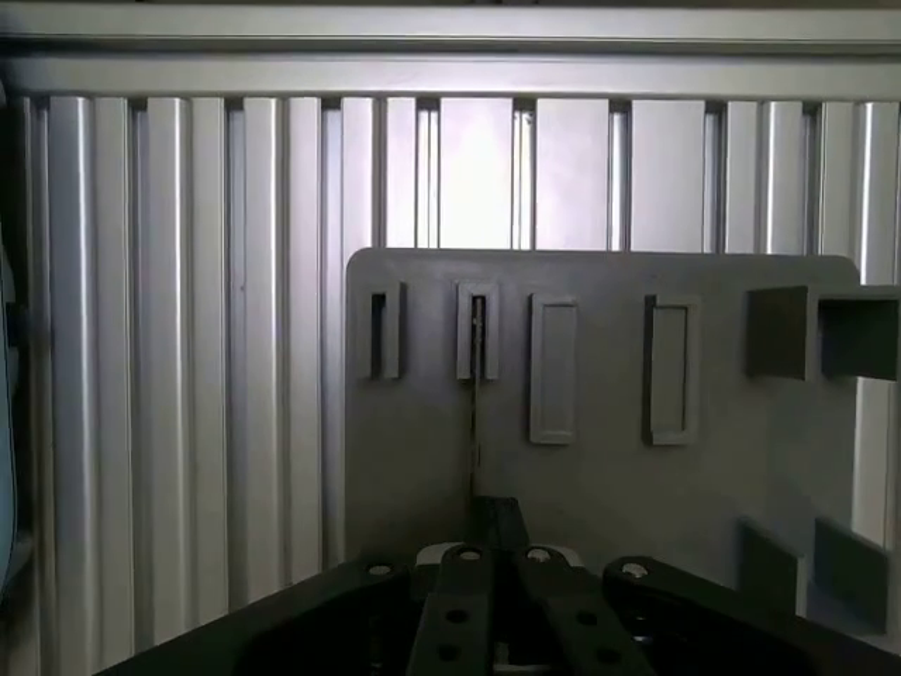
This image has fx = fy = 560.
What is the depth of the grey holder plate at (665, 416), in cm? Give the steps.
Real size ≈ 20.8 cm
Edge pixels: (346, 424), (854, 433)
Size in the image = √((854 − 346)² + (433 − 424)²) = 508 px
Distance from the camera = focal length × real size ÷ size in the image = 560 × 20.8 ÷ 508 = 22.9 cm
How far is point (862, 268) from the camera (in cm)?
22.9
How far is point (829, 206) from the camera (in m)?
0.228
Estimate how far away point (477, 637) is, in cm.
7.9
